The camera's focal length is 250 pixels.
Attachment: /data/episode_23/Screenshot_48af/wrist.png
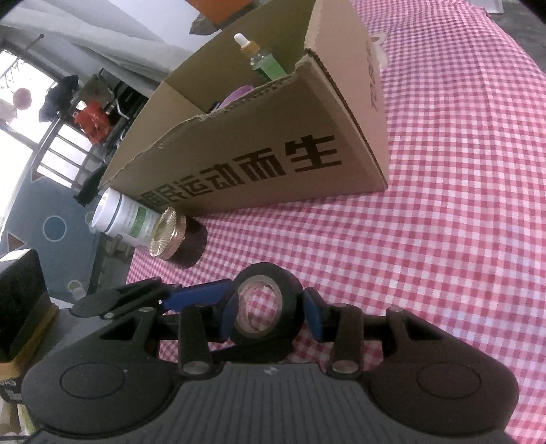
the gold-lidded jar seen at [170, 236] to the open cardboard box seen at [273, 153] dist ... 14 centimeters.
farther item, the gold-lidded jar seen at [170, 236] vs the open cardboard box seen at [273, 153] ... The gold-lidded jar.
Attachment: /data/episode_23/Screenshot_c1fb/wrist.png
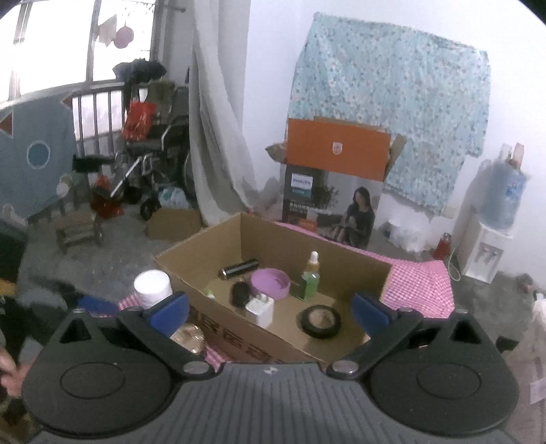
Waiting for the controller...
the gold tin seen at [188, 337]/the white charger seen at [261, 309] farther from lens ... The white charger.
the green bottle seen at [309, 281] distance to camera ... 42 centimeters.
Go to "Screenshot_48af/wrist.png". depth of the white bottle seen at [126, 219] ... 24 centimeters.
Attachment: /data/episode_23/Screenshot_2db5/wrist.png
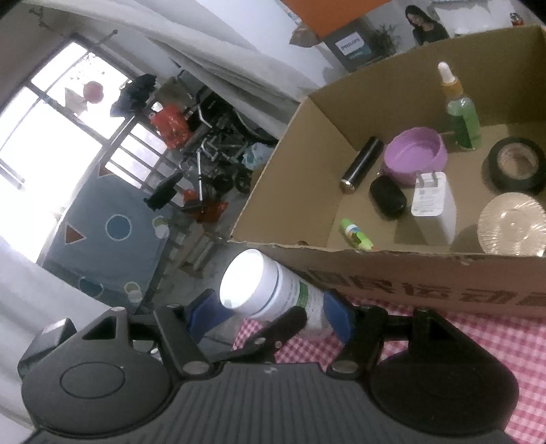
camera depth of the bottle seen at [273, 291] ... 17 centimeters.
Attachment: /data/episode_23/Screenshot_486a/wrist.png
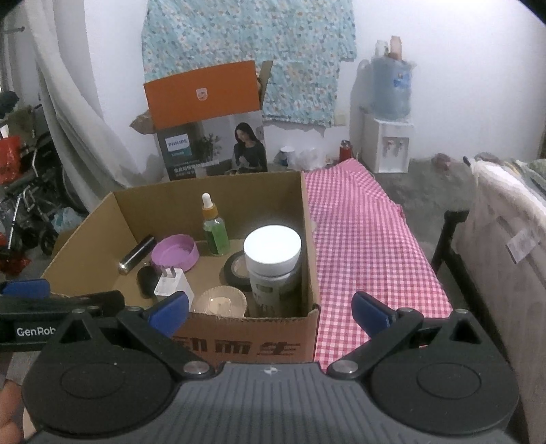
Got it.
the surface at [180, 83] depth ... 77 centimeters.
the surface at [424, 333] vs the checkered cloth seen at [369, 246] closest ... The surface at [424, 333].
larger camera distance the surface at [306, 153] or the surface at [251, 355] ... The surface at [306, 153].
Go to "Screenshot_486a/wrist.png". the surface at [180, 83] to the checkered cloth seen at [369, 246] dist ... 85 centimeters.
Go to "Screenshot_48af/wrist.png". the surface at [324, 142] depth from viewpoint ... 13 centimeters.
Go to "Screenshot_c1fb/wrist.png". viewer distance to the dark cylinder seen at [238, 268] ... 48 centimeters.
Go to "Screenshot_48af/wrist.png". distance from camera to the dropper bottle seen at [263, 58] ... 25 centimeters.
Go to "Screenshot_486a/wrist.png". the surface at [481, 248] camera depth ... 43 centimeters.
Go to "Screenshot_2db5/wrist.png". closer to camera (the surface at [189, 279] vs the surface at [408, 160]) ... The surface at [408, 160].
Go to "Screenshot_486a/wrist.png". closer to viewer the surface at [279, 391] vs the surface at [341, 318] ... The surface at [279, 391].
